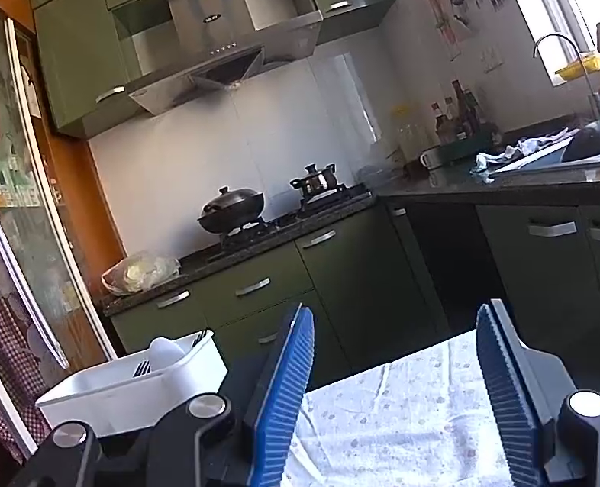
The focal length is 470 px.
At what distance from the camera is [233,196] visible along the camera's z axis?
2.085m

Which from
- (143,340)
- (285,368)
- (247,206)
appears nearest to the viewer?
(285,368)

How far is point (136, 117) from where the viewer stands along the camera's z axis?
2350mm

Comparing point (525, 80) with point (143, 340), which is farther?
point (143, 340)

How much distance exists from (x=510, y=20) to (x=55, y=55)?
202.3 cm

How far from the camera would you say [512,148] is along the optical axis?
1.131m

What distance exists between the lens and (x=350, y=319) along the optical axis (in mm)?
1956

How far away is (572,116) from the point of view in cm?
128.3

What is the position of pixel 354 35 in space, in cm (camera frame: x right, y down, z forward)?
(27.2, -113.6, 239.2)

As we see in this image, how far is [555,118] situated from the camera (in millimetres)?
1389

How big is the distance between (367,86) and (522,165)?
1.589 metres

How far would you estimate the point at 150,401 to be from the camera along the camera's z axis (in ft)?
0.839

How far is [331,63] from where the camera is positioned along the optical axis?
2.404 m

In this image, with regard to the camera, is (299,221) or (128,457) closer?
(128,457)

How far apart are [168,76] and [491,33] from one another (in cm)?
134.9

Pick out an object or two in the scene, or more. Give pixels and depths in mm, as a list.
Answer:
- holder (139,385): 255 mm

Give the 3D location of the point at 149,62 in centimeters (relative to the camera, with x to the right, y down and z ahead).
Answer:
(-85.1, -94.4, 233.6)

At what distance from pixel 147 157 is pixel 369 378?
216.4 cm
